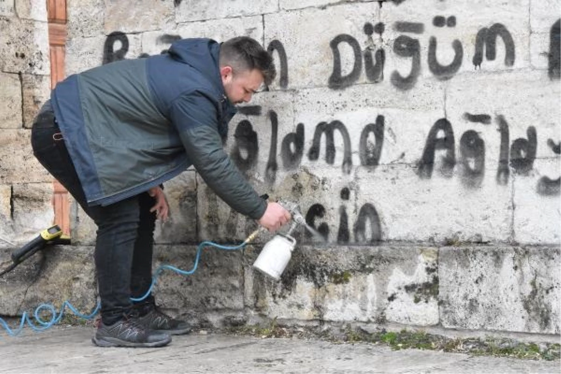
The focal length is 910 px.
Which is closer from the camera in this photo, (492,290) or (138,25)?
(492,290)

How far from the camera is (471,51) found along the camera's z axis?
4645 mm

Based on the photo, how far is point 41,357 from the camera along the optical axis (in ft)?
15.1

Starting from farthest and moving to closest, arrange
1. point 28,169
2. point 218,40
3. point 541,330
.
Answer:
point 28,169
point 218,40
point 541,330

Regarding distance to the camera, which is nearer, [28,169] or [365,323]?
[365,323]

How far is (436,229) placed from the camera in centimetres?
474

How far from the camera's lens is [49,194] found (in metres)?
7.20

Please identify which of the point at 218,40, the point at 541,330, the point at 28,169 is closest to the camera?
the point at 541,330

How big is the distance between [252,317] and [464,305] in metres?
1.25

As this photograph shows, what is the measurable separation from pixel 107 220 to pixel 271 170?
1008 millimetres

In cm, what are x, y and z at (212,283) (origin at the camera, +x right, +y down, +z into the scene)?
(-40, 56, 531)

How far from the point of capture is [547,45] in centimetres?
446

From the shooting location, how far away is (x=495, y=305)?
451 cm

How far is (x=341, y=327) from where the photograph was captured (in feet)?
16.2

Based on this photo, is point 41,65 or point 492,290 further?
point 41,65

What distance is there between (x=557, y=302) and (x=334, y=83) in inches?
65.1

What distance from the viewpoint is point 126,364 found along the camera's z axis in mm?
4348

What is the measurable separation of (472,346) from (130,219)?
1.86m

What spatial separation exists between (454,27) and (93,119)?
6.26ft

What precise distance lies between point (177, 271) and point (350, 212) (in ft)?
3.68

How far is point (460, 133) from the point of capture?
4684mm

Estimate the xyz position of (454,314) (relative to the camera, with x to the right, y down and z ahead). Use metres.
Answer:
(0.88, 0.64, 4.61)

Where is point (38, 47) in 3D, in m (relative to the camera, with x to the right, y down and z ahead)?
(-1.87, -1.08, 7.06)
